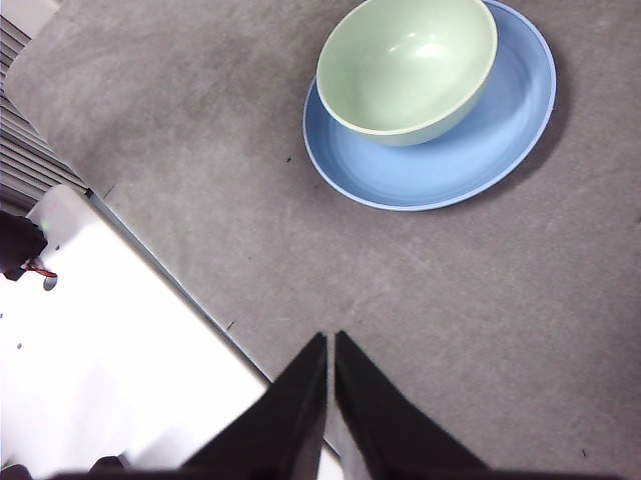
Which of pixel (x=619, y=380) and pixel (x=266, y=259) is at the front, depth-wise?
pixel (x=619, y=380)

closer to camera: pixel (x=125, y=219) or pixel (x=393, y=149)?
pixel (x=393, y=149)

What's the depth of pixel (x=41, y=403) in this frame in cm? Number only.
42.4

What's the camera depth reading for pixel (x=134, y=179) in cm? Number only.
47.9

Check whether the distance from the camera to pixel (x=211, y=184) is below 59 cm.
Yes.

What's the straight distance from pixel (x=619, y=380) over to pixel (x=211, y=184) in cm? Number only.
36.2

